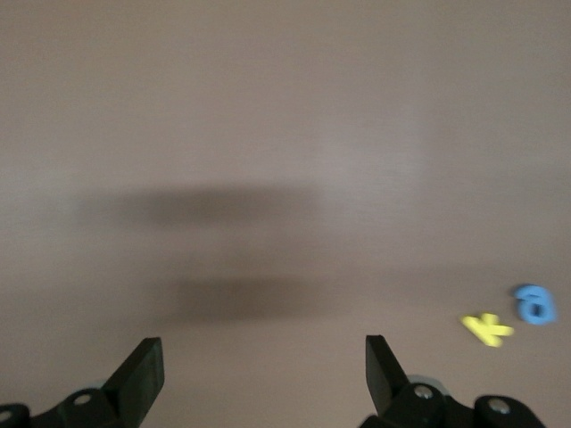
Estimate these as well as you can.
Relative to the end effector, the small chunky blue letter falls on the right.
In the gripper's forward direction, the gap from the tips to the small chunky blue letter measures 115 millimetres.
